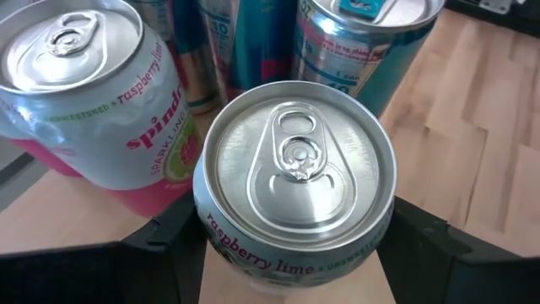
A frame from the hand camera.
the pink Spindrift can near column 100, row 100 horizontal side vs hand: Left
